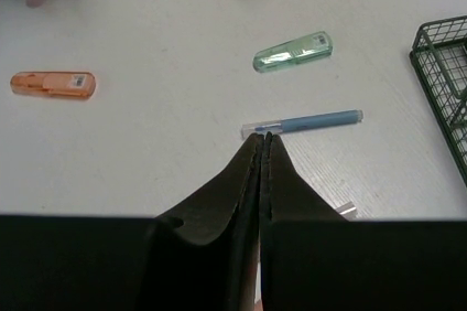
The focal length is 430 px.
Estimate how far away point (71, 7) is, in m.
0.500
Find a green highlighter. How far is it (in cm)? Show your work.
Location: (313, 46)
Edges: (254, 64), (330, 42)
Span in the image = sqrt((330 - 254)^2 + (64 - 42)^2) = 79 px
Real span ≈ 8.4 cm
Depth = focal length * real span / span in the image = 430 * 8.4 / 79 = 45.7 cm
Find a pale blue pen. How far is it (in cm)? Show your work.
Location: (347, 117)
Edges: (241, 131), (362, 115)
Span in the image = sqrt((362 - 241)^2 + (131 - 115)^2) = 122 px
Real span ≈ 12.0 cm
Depth = focal length * real span / span in the image = 430 * 12.0 / 122 = 42.3 cm
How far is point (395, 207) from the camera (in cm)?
38.8
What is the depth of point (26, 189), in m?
0.396
